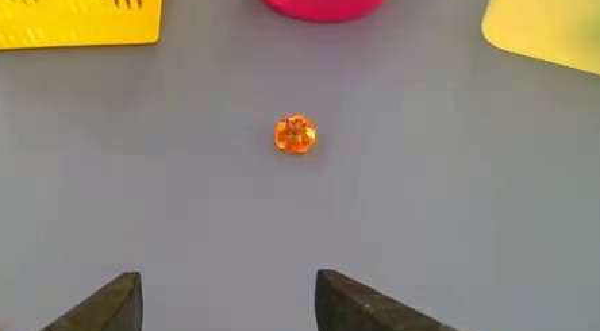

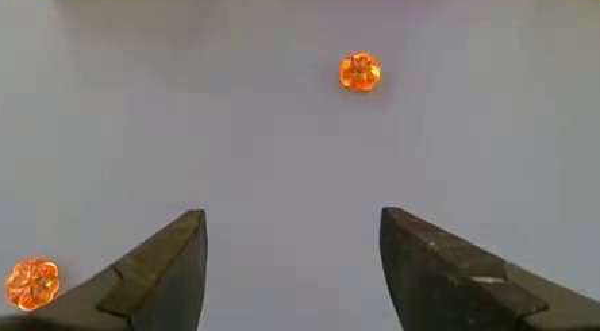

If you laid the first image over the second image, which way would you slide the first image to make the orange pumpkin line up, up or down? up
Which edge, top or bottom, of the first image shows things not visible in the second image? top
